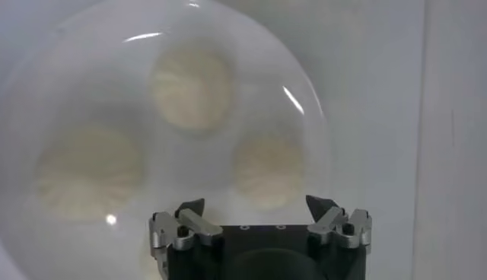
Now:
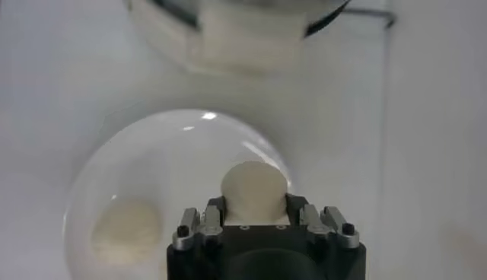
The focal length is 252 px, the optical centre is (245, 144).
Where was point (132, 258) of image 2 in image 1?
[99, 208]
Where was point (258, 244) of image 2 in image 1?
on the gripper
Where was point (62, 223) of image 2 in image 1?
out of view
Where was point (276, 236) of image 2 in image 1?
on the gripper
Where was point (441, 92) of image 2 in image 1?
[474, 28]
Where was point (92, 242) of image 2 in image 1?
[39, 184]
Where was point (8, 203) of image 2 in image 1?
out of view
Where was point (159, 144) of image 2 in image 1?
[139, 52]
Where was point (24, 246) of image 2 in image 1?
out of view
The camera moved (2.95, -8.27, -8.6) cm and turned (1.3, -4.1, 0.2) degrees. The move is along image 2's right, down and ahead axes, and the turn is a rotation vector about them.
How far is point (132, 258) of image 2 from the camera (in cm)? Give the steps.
Match in image 1: (99, 208)
Lens distortion: small
With the camera's turn undone = (99, 208) rotated by (-1.3, 4.1, -0.2) degrees = (122, 212)
Parallax in y = 212 - 258 = -46 px
Pixels from centre = 212 - 144 = 68 px
Depth = (focal length × move down - pixels from centre × move ahead) / parallax = (252 × (-8.27) - 68 × (-8.6)) / (-46) = (-2084.04 - (-584.8)) / (-46) = -1499.24 / (-46) = 32.6 cm
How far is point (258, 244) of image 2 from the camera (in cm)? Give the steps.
Match in image 1: it moves with the camera, so can't triangulate
Estimated depth ≈ 15.3 cm
